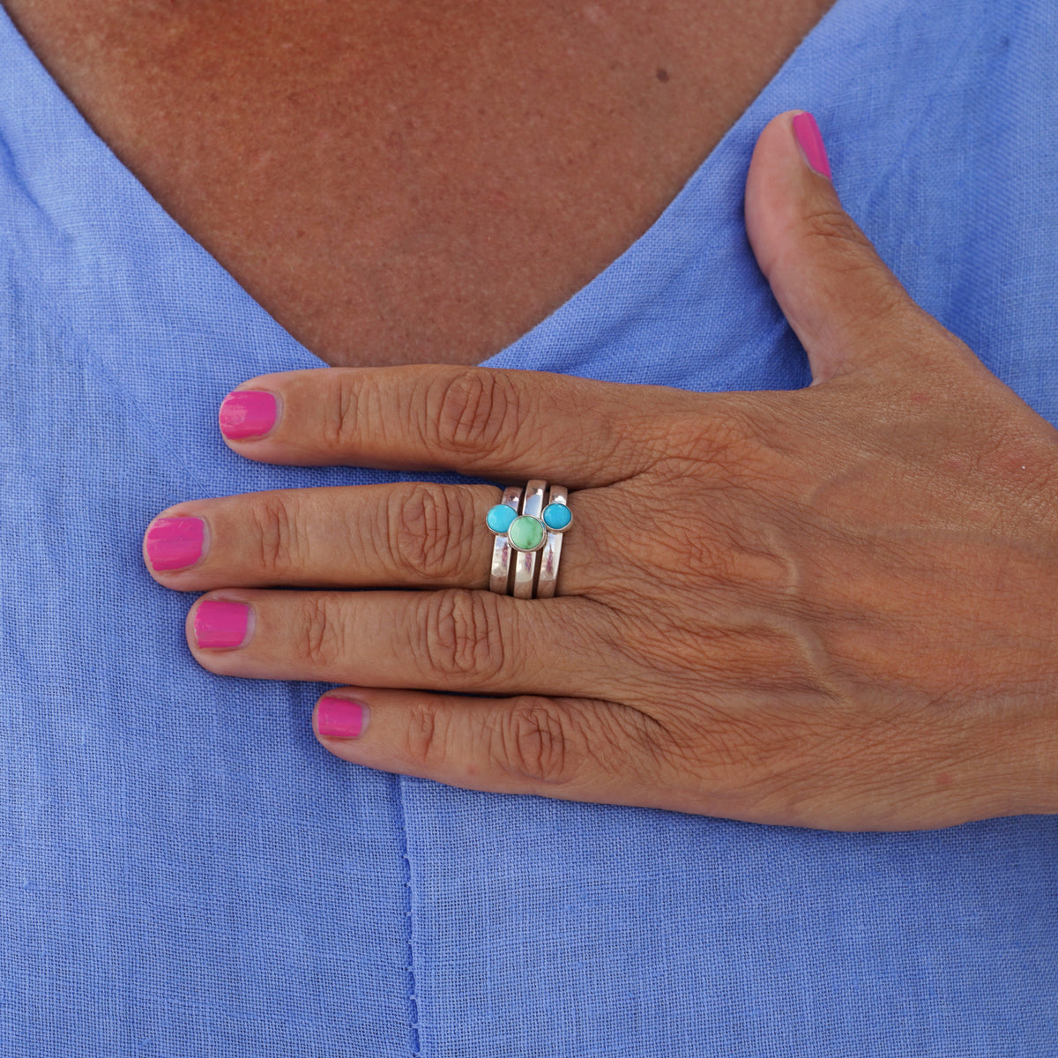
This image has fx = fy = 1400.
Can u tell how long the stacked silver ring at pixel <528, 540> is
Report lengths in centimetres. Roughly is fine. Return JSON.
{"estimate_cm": 2}

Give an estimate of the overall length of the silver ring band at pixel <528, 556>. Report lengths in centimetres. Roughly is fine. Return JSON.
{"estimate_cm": 2}

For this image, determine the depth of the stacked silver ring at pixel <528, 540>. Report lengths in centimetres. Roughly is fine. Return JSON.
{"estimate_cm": 23}

